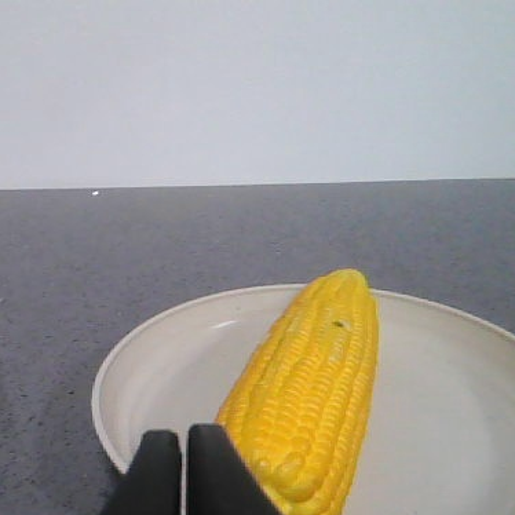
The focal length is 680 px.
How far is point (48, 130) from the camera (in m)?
0.64
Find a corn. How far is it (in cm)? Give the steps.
Location: (293, 416)
Opposite edges: (238, 380), (368, 415)
Size in the image = sqrt((368 - 238)**2 + (415 - 380)**2) = 135 px
True size ~ 5.0 cm
Depth = focal length * true size / size in the image = 680 * 5.0 / 135 = 25.2 cm
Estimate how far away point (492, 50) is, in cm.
58.4
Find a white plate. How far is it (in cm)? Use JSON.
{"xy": [479, 457], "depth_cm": 26.0}
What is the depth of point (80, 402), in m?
0.32
